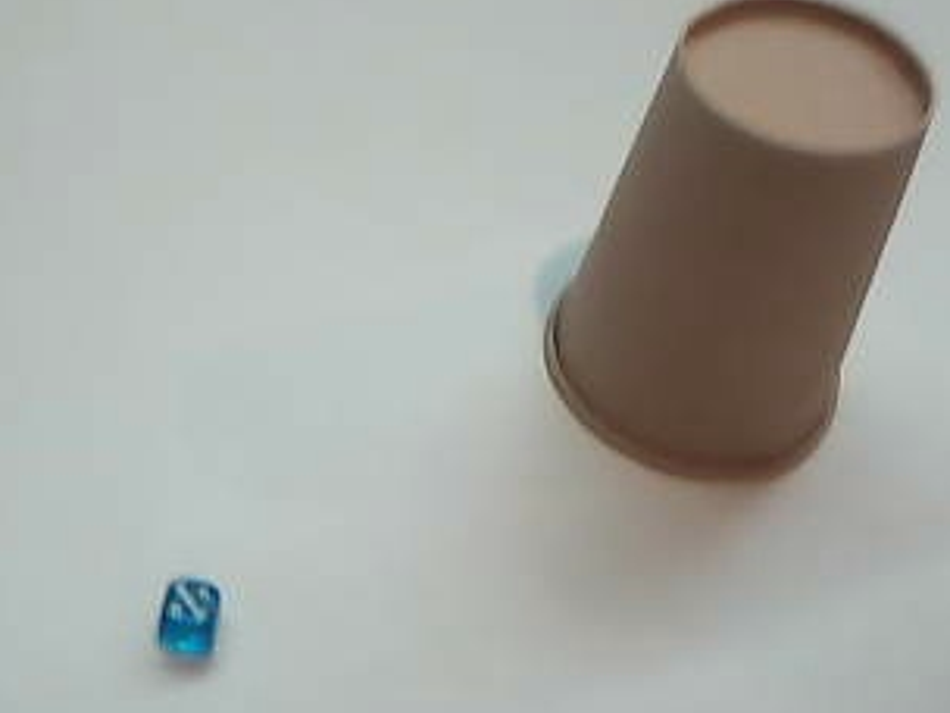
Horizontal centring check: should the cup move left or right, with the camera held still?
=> left
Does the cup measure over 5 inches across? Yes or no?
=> no
